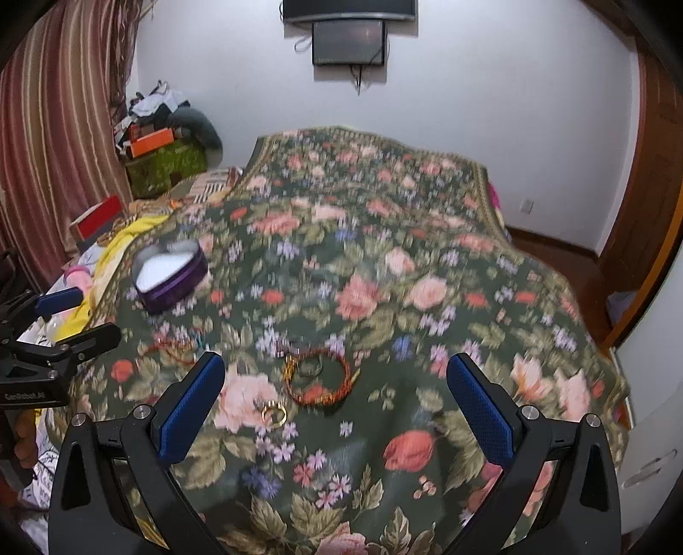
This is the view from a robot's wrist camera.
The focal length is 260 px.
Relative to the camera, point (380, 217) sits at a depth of 41.8 cm.
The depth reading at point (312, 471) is 13.0 cm.
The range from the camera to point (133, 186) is 135.8 cm.
